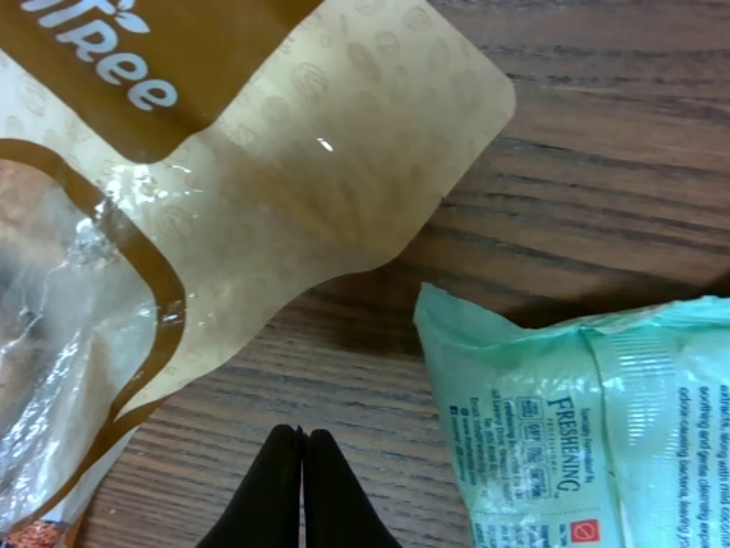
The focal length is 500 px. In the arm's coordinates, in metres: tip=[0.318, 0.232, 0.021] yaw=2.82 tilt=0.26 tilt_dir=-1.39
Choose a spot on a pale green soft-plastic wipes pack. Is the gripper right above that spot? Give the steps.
Pale green soft-plastic wipes pack: at (619, 413)
Where the gripper would land: (321, 388)
Offset right in the picture ~ 0.057 m
Offset up in the picture ~ 0.010 m (measured in the arm's xy plane; from this camera angle, the point appears below the landing spot)
Picture right, in the arm's axes = (cos(yaw), sin(yaw)) = (cos(2.82), sin(2.82)) = (-0.949, 0.316)
Picture up, in the arm's axes = (-sin(yaw), cos(yaw)) = (-0.316, -0.949)
Move = offset right * picture right + offset up * picture up = 0.057 * (-0.949, 0.316) + 0.010 * (-0.316, -0.949) = (-0.057, 0.009) m
Target = tip + move = (0.318, 0.232) + (-0.057, 0.009) = (0.261, 0.241) m
Distance to move = sqrt((-0.057)**2 + 0.009**2) = 0.058 m
Lined up (within 0.02 m)? 0.058 >= 0.02, so no
